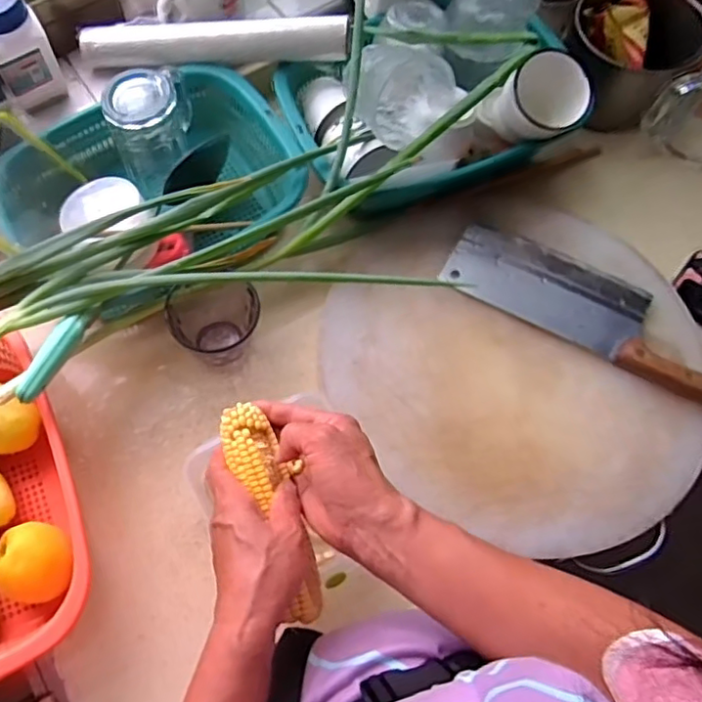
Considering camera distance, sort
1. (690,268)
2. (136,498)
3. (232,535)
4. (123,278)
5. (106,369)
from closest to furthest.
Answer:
(232,535) < (123,278) < (136,498) < (106,369) < (690,268)

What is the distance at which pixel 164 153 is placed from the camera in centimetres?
61.4

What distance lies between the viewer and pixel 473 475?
58.3cm

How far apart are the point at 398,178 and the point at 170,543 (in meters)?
0.444

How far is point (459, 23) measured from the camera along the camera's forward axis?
2.154 feet

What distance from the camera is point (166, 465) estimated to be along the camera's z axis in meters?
0.563

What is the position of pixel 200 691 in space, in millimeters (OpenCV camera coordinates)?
(-90, 201, 342)

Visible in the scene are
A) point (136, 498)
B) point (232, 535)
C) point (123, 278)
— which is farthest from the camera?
point (136, 498)

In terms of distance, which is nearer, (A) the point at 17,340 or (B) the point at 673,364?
(A) the point at 17,340

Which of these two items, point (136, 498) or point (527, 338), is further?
point (527, 338)

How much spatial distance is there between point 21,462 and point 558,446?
0.523 m

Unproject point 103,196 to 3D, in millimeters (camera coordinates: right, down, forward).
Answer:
(-252, -157, 569)

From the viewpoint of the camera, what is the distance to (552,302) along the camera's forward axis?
0.654m

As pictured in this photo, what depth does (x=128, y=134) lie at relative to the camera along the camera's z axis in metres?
0.576

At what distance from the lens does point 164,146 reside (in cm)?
60.5

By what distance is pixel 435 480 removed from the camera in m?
0.578

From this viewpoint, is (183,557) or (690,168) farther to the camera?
(690,168)

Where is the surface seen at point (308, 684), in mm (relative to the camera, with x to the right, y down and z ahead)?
(-31, 220, 395)

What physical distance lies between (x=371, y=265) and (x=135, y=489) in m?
0.346

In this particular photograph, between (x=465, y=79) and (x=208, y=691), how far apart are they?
25.56 inches

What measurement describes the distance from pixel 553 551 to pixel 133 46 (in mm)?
673

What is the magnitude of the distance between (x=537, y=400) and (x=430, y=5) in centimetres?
43.6

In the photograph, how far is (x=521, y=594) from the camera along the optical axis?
0.369 metres
